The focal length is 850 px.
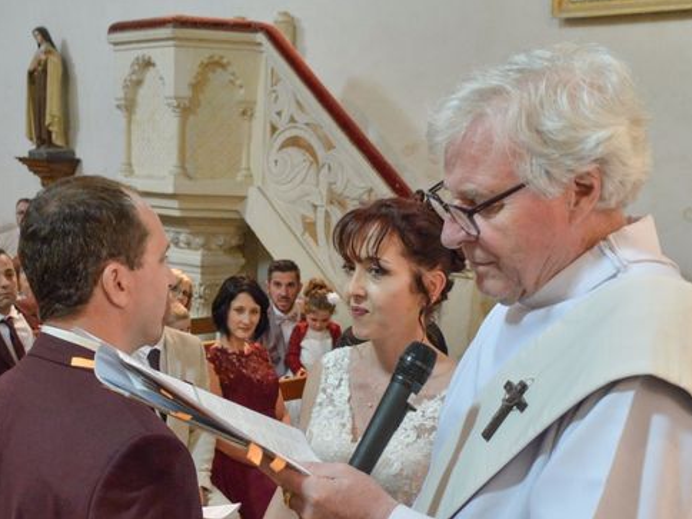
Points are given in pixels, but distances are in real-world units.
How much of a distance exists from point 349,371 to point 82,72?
27.9 ft

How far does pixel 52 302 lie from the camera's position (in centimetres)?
148

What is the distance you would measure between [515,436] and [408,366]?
0.24 metres

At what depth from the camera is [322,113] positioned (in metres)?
5.84

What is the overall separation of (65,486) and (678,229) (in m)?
4.96

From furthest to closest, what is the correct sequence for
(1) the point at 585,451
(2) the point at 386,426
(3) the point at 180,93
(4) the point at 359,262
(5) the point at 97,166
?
(5) the point at 97,166 → (3) the point at 180,93 → (4) the point at 359,262 → (2) the point at 386,426 → (1) the point at 585,451

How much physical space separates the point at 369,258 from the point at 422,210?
0.19 metres

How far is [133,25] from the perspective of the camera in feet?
21.4

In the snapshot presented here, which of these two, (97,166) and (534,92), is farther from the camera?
(97,166)

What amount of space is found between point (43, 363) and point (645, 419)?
933mm

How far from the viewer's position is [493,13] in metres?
6.38

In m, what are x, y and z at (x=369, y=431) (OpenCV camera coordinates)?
(0.04, 0.29, 1.44)

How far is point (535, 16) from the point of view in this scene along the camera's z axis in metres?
6.16

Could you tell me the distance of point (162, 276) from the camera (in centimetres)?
155

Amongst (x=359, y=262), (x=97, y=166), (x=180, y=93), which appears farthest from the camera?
(x=97, y=166)

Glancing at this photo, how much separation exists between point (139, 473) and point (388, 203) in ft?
3.97

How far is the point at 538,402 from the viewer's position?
1.27m

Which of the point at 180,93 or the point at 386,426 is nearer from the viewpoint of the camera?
the point at 386,426

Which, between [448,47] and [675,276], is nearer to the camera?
[675,276]

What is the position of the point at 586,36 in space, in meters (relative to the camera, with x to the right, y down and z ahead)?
(1.67, -1.55, 5.94)

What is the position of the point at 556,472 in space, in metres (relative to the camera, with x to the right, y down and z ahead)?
(0.29, 0.29, 1.18)

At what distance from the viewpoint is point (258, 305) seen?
4077mm

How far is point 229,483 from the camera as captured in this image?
3564 mm
